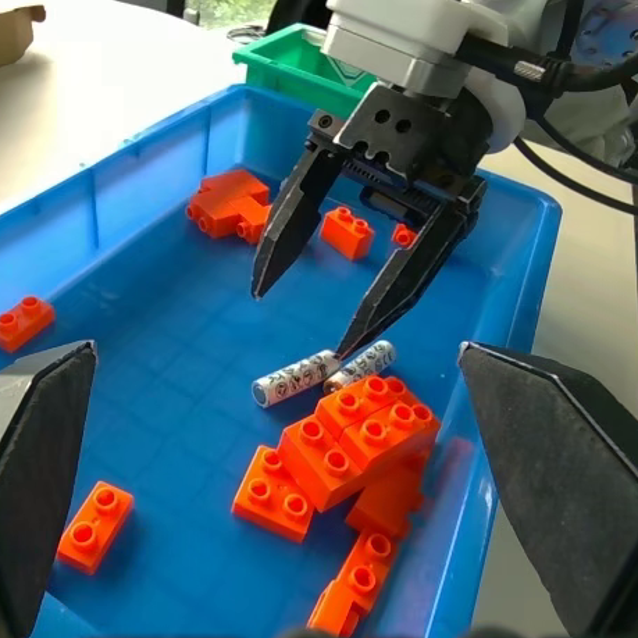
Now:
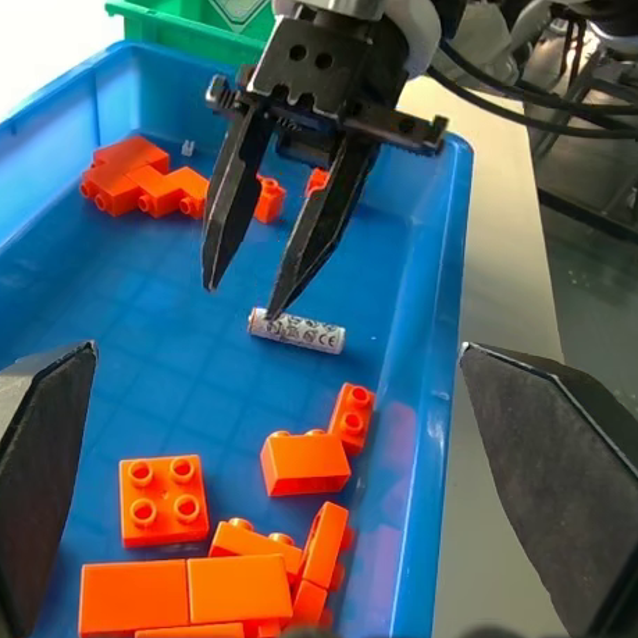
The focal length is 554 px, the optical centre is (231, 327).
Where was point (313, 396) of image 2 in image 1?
hidden
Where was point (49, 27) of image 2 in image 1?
[176, 67]
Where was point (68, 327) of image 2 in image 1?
[160, 329]
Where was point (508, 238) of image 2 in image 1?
[596, 301]
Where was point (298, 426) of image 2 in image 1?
hidden
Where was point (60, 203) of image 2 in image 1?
[167, 221]
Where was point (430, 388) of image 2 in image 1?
hidden
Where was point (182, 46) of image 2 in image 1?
[294, 92]
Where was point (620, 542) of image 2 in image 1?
on the gripper
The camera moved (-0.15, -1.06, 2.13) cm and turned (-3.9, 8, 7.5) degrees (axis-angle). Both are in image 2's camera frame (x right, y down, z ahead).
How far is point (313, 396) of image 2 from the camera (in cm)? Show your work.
In image 1: hidden, so can't triangulate
Depth ≈ 24.1 cm
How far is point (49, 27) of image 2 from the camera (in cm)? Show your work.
In image 1: (176, 67)
Lens distortion: small
Corrected for the turn = (176, 67) rotated by (3.9, -8, -7.5) degrees = (54, 26)
Shift in x = 54 - 49 = 5 px, too small to triangulate
Depth ≈ 49.0 cm
